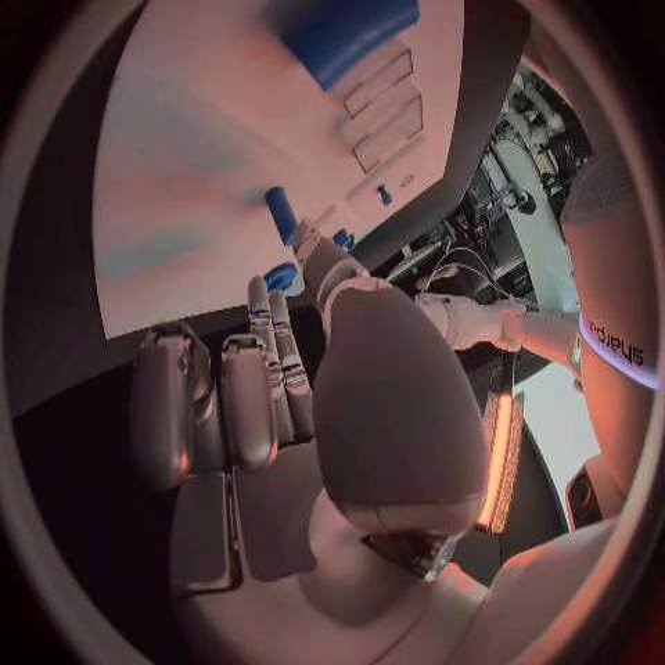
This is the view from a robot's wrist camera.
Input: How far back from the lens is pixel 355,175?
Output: 17.9 centimetres.
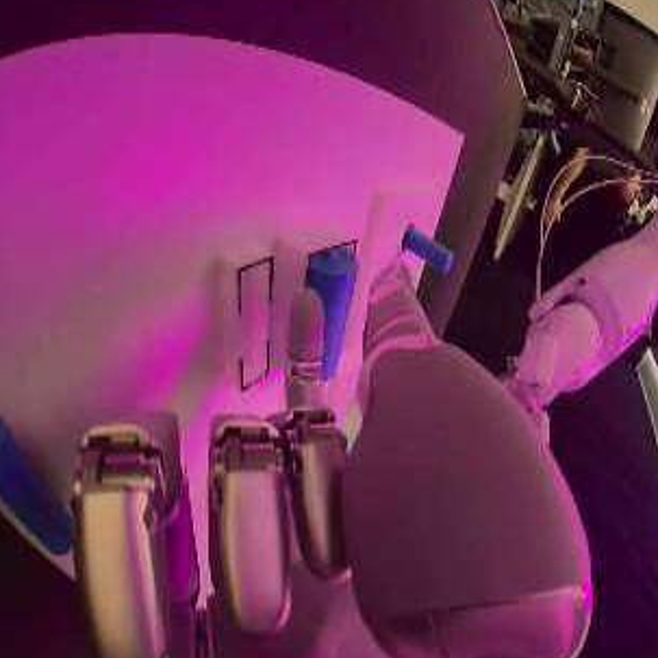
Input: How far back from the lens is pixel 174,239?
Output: 10.1 centimetres.
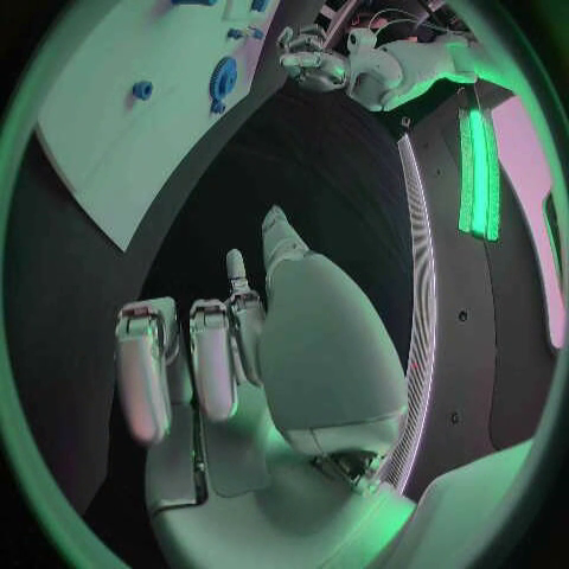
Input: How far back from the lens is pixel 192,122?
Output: 17.8 centimetres.
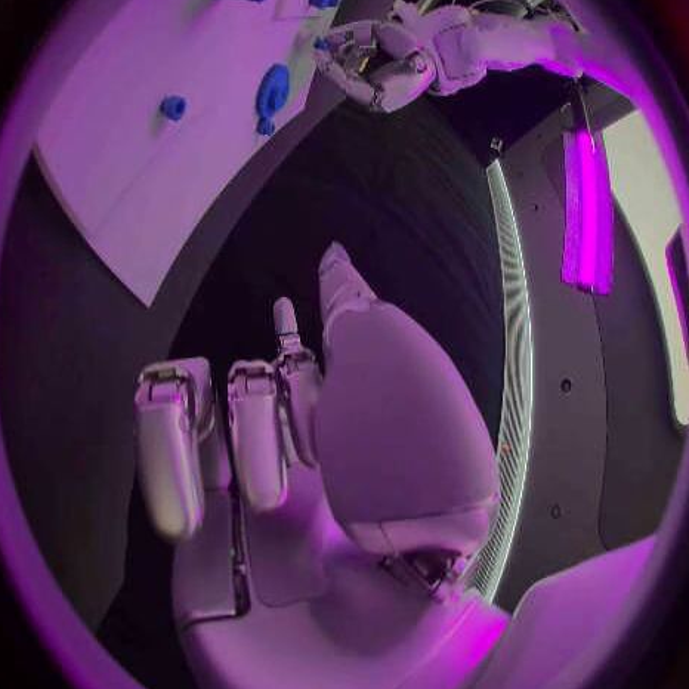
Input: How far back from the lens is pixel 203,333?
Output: 27.0 centimetres.
